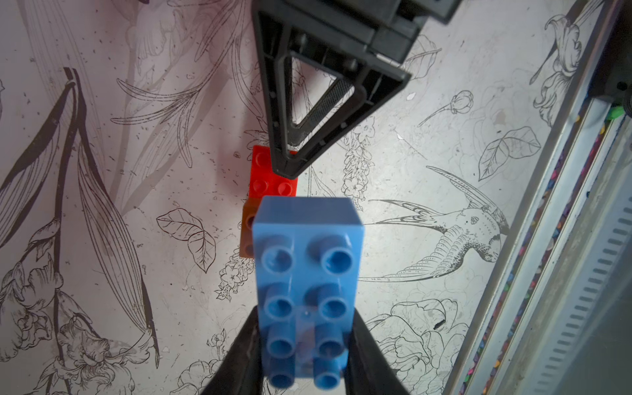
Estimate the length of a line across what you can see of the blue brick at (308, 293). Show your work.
True span ≈ 3.1 cm
Edges: (257, 292), (355, 294)
Span in the image = √((355 - 257)² + (294 - 292)²) = 98 px
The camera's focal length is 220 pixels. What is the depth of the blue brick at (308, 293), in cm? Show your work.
Depth = focal length · true span / span in the image = 220 · 3.1 / 98 = 7.0 cm
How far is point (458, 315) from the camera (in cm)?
25.1
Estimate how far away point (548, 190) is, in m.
0.228
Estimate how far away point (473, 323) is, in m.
0.254
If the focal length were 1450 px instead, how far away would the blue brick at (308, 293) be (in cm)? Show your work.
Depth = focal length · true span / span in the image = 1450 · 3.1 / 98 = 45.9 cm
